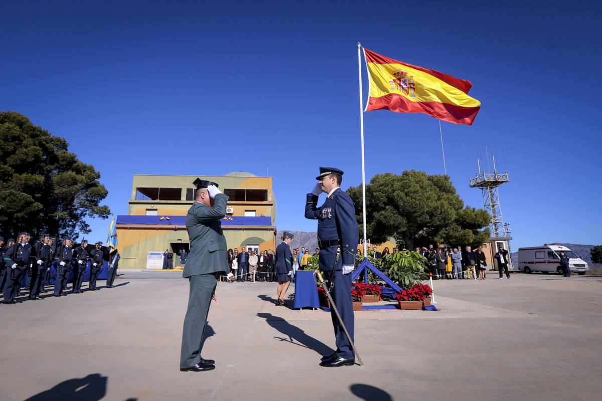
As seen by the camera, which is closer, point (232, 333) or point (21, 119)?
point (232, 333)

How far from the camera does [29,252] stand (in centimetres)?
905

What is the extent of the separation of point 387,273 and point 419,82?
6.32 meters

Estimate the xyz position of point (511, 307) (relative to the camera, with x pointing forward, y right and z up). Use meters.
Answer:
(7.19, 4.77, -2.41)

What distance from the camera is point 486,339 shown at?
4238mm

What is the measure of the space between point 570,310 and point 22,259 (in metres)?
13.4

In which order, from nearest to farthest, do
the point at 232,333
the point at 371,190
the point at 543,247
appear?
the point at 232,333 < the point at 543,247 < the point at 371,190

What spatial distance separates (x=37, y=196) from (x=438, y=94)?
101 ft

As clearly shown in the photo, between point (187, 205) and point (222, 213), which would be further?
point (187, 205)

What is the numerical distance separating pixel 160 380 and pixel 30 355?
1964mm

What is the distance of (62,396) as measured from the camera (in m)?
2.49

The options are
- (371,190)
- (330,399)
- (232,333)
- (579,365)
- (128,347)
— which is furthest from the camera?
(371,190)

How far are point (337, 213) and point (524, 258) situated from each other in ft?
99.4

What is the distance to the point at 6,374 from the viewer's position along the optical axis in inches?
118

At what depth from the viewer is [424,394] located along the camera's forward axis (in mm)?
2479

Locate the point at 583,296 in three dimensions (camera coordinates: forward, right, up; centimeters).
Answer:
(898, 799, -272)

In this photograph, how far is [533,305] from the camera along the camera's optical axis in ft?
24.5

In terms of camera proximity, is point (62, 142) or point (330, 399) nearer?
point (330, 399)

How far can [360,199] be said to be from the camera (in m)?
31.4

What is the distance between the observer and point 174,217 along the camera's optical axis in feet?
112

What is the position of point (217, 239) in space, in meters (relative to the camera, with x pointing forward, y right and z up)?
(3.55, -0.93, -0.43)

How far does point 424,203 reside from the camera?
1086 inches

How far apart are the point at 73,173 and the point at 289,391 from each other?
35.0 m
